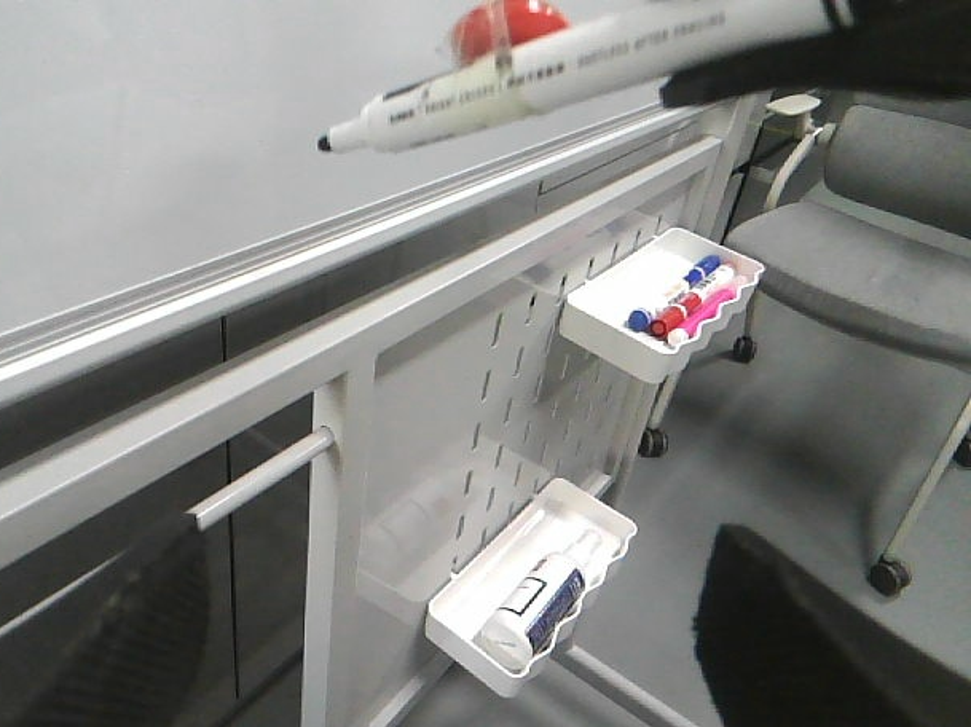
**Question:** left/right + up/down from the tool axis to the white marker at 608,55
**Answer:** Right 29 mm, then up 72 mm

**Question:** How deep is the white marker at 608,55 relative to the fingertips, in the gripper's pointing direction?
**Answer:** 64 mm

